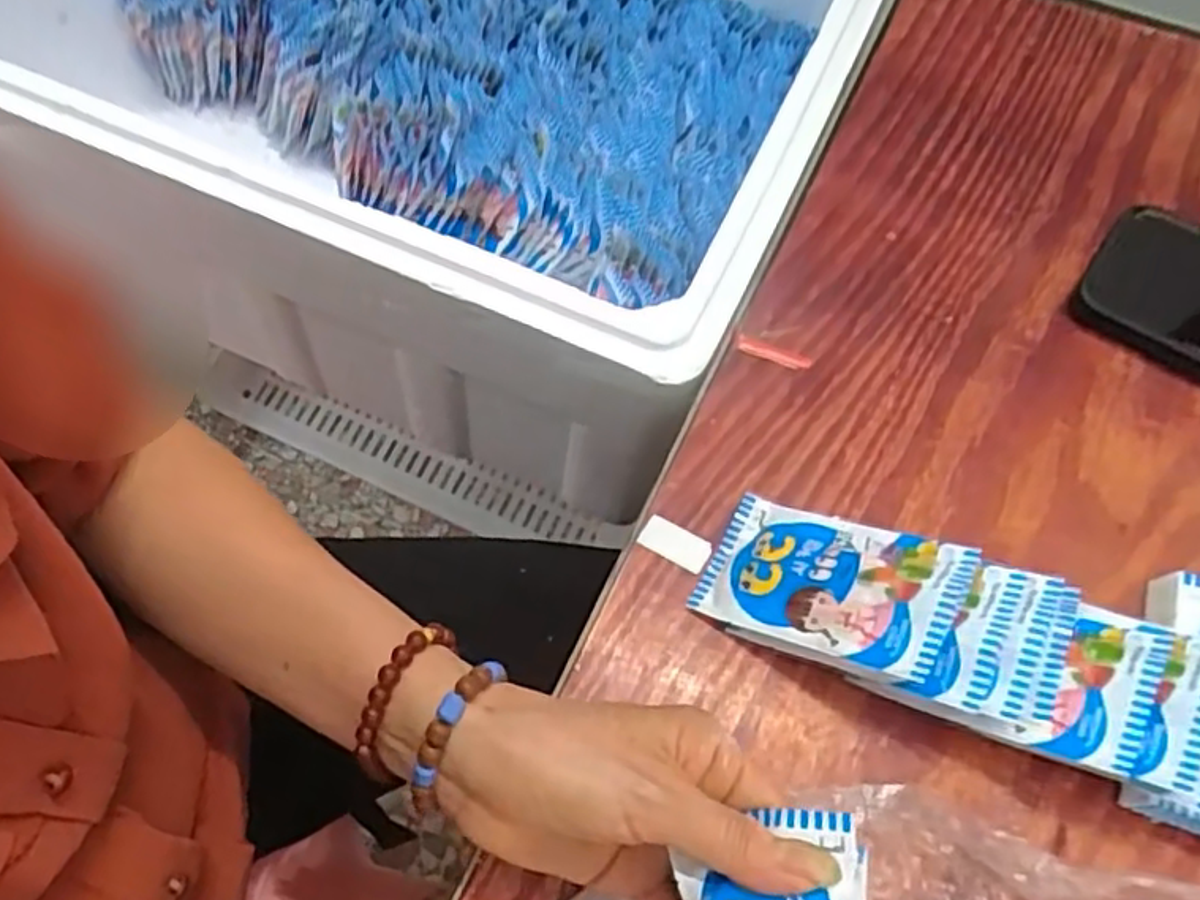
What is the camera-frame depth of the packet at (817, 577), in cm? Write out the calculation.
Opposite edges: (708, 562), (956, 623)
Actual span across the view ≈ 11.1 cm
Apparent span = √((956 − 708)² + (623 − 562)²) = 255 px
Focal length ≈ 890 px
Distance = focal length × actual span ÷ apparent span = 890 × 11.1 ÷ 255 = 38.7 cm
